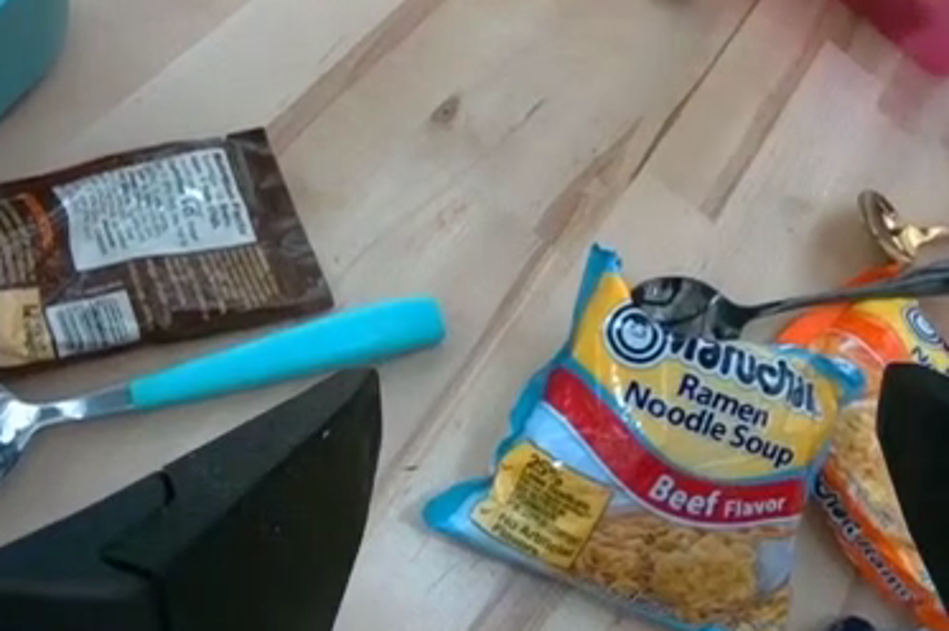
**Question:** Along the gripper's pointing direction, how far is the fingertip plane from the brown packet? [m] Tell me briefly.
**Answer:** 0.160 m ahead.

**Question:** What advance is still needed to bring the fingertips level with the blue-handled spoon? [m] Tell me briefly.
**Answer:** 0.134 m from the fingertips.

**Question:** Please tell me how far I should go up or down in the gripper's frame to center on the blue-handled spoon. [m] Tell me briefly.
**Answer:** Should be 0.079 m down.

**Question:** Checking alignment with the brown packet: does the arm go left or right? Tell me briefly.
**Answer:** Looks like left.

